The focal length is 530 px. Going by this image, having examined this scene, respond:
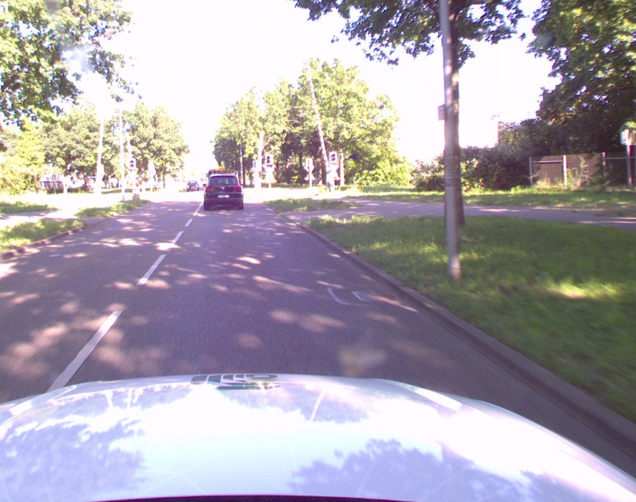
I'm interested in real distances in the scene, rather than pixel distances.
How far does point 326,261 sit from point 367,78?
44.2 m

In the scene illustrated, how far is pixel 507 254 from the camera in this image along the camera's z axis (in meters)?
8.85

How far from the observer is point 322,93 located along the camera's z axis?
2338 inches

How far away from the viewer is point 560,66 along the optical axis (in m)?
29.2

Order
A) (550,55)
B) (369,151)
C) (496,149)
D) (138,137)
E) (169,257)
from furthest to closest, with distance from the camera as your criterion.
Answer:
(369,151), (138,137), (496,149), (550,55), (169,257)

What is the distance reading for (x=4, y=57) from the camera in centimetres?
1318

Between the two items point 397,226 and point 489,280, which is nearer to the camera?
point 489,280

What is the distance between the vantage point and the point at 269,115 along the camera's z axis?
2044 inches

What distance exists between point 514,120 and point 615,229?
26.2 metres

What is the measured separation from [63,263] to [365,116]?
135 ft

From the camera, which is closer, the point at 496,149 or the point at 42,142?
the point at 496,149

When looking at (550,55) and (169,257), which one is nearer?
(169,257)

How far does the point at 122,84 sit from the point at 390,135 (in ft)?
115

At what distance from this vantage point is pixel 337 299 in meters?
7.03

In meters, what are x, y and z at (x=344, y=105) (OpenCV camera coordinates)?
(2.10, -13.04, 47.87)

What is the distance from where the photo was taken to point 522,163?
98.0 ft

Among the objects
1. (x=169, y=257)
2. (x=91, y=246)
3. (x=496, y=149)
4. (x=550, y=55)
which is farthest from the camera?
(x=496, y=149)

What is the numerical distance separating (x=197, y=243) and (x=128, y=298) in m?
5.58

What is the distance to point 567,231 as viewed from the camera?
10.8 metres

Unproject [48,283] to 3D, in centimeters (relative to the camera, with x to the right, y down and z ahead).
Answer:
(-421, 53, 782)

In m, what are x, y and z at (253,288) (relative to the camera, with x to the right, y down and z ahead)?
(-0.94, 0.49, 7.38)

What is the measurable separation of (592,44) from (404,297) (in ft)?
75.7

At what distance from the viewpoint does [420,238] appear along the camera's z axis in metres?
10.6
